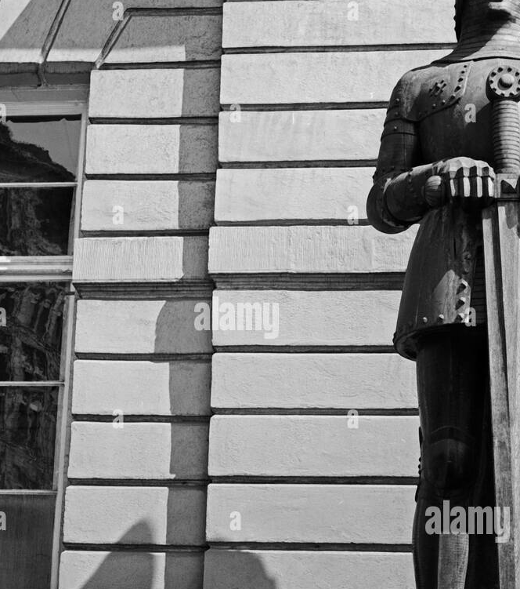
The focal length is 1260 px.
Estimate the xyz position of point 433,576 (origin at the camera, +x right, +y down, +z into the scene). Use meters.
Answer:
(0.71, 1.15, 5.12)

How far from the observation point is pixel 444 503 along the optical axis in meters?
5.17

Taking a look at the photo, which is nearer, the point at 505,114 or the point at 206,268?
the point at 505,114

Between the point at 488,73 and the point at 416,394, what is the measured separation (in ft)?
8.57

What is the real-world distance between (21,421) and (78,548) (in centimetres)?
108

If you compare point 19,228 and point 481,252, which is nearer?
point 481,252

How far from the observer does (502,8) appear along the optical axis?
5749mm

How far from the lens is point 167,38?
870 cm

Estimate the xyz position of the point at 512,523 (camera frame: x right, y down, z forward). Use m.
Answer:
(0.96, 0.87, 4.77)

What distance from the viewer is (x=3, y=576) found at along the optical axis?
7864 millimetres

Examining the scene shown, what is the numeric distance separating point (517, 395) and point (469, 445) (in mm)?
359

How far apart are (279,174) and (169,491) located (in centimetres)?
216

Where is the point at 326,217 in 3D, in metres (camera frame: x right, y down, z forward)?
(0.42, -0.49, 8.07)

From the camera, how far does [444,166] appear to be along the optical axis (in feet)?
17.4

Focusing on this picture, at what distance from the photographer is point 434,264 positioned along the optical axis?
5.29 m

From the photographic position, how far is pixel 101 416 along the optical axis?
25.7ft

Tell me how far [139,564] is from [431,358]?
9.80ft

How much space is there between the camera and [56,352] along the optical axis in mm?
8404

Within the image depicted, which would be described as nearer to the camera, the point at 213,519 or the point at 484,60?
the point at 484,60

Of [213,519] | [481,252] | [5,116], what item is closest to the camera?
[481,252]

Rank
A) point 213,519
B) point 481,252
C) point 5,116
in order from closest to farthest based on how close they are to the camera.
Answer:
point 481,252
point 213,519
point 5,116

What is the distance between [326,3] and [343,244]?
5.77ft

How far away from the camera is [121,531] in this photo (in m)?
7.59
